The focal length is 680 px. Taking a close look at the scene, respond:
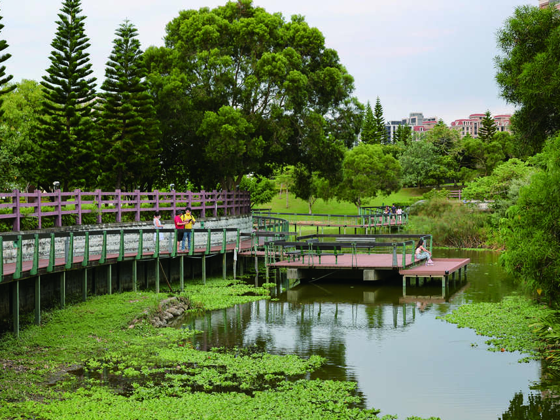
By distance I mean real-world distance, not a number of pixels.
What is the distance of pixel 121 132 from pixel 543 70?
27548mm

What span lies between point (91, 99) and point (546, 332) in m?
28.9

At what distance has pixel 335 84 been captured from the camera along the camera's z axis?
138 ft

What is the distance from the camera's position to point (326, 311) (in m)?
21.6

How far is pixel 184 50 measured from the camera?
39636 millimetres

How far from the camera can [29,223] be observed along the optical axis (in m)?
23.1

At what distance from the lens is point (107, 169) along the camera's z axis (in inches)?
1545

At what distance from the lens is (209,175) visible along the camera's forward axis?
43095 millimetres

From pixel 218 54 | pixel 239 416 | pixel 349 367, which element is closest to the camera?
pixel 239 416

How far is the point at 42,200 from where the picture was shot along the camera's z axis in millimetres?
30129

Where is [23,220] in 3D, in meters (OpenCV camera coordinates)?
(-8.67, 0.36, 22.96)

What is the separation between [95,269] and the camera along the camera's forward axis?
21612 millimetres

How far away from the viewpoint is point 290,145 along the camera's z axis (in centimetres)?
4189

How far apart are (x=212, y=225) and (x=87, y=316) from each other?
18383 millimetres

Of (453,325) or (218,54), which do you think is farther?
(218,54)

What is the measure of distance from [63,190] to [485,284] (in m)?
24.9

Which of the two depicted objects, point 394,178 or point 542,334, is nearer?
point 542,334

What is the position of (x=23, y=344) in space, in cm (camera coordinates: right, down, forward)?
(-582, 305, 1537)

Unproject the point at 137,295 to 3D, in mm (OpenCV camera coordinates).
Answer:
(-4418, 2638, 20955)

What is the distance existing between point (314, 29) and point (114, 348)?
30.2 meters

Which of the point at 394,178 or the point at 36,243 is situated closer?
the point at 36,243

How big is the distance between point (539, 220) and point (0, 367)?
11846mm

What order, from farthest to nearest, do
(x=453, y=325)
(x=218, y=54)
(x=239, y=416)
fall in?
(x=218, y=54)
(x=453, y=325)
(x=239, y=416)
